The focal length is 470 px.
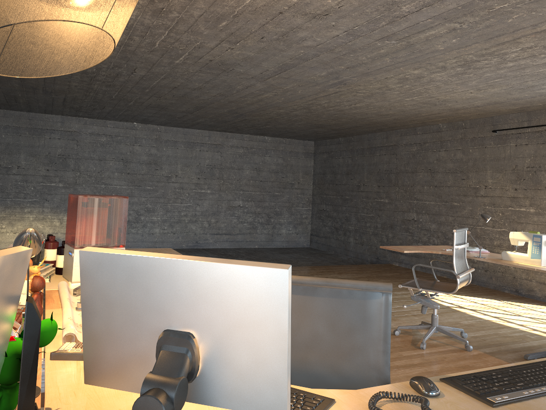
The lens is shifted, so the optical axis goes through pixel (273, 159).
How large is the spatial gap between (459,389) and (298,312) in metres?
0.50

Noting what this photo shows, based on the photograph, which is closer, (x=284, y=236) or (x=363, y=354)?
(x=363, y=354)

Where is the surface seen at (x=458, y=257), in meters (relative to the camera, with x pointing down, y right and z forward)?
(0.86, 1.63, 4.14)

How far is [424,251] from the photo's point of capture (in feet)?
15.5

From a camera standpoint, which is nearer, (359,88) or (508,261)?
(508,261)

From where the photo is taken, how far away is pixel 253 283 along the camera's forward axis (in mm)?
930

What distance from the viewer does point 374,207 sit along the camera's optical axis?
9.36 metres

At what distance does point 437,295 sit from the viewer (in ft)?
14.1

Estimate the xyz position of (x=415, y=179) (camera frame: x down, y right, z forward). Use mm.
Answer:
(363, 2527, 8369)

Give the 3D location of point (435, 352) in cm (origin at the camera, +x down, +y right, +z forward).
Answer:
(159, 134, 388)

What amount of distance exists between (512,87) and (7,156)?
8414 millimetres

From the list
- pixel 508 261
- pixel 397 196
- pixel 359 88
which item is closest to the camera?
pixel 508 261

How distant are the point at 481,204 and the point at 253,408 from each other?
22.6ft

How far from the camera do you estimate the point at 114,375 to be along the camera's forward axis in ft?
3.40

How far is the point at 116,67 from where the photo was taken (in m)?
5.12

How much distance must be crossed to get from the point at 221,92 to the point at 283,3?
3.15 m

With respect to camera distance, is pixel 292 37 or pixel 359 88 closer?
pixel 292 37

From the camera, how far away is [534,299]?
618 centimetres

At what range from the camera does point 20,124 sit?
8876 mm

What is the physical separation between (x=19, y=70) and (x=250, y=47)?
2.73 m

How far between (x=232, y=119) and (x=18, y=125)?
4.06 metres

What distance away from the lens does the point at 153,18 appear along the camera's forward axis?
3548mm

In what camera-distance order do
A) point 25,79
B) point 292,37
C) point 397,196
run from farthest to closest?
point 397,196 → point 25,79 → point 292,37
